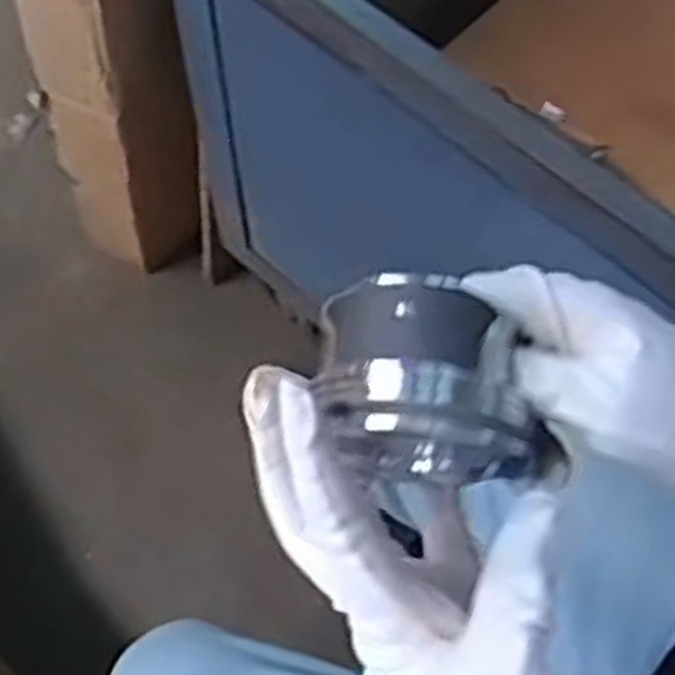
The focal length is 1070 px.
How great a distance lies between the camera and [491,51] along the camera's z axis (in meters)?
1.05

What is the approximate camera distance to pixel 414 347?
1.191 feet

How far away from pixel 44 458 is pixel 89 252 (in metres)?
0.28

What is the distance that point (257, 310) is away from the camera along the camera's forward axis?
1190mm

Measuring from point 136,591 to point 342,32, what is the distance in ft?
2.38

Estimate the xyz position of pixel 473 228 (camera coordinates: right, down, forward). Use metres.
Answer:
(0.100, -0.080, 0.798)

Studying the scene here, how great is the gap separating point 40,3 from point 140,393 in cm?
48.9

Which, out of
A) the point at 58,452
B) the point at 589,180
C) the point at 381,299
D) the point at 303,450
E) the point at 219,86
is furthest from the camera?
the point at 58,452

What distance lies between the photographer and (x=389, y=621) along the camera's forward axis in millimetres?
344

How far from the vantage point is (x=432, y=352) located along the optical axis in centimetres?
36.3

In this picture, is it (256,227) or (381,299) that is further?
(256,227)

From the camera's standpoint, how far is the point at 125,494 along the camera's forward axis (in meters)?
1.14

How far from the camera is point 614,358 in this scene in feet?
1.24

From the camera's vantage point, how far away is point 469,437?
1.171 feet

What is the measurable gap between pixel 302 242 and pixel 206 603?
1.369 feet

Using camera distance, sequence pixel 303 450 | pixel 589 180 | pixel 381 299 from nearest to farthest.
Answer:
1. pixel 303 450
2. pixel 381 299
3. pixel 589 180

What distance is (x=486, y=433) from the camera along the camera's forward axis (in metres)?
0.36

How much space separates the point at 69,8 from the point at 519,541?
0.58m

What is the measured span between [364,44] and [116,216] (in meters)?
0.59

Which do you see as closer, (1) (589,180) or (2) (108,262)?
(1) (589,180)

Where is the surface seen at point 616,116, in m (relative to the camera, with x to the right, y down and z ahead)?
(0.268, -0.213, 1.053)

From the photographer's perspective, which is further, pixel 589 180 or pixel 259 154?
pixel 259 154

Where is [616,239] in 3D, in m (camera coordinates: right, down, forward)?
(0.142, -0.050, 0.560)
